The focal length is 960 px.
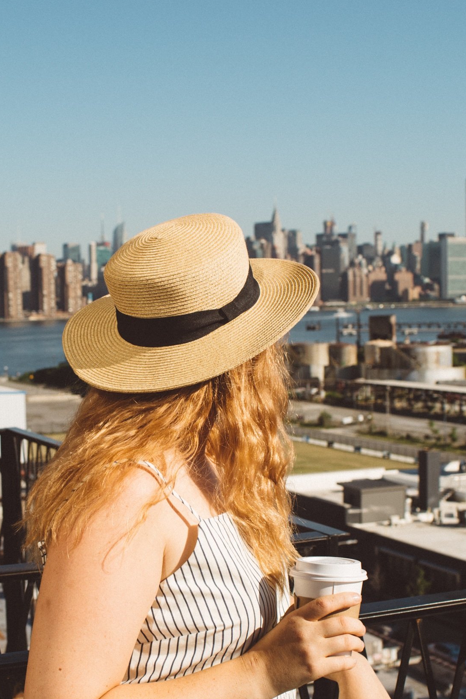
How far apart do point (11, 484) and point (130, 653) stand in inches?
173

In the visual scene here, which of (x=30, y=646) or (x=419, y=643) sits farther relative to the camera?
(x=419, y=643)

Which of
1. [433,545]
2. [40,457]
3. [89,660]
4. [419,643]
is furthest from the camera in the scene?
[433,545]

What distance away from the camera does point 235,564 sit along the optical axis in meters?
1.30

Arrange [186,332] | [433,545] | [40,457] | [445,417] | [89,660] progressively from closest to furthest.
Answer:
[89,660] → [186,332] → [40,457] → [433,545] → [445,417]

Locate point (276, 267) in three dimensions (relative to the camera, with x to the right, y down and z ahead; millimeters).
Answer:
(72, -138, 1647)

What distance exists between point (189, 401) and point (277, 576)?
29cm

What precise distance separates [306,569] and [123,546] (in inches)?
11.0

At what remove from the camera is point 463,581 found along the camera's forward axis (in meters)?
25.6

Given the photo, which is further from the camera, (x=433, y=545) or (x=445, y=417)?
(x=445, y=417)

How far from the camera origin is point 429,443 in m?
55.0

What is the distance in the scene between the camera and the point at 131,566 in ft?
3.77

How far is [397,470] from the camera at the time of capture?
127 ft

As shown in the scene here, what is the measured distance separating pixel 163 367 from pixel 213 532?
0.23 meters

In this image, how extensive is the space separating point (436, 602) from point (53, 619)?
3.77 ft

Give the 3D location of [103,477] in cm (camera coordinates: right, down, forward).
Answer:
(-16, 16, 120)

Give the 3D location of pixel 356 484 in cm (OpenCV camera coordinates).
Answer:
(397, 438, 3131)

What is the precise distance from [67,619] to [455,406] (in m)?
70.0

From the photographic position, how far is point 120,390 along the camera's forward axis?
1318 millimetres

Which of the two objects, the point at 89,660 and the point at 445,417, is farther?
the point at 445,417

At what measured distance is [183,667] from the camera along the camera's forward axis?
125cm

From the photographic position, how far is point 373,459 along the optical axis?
160 feet

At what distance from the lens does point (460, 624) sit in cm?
240
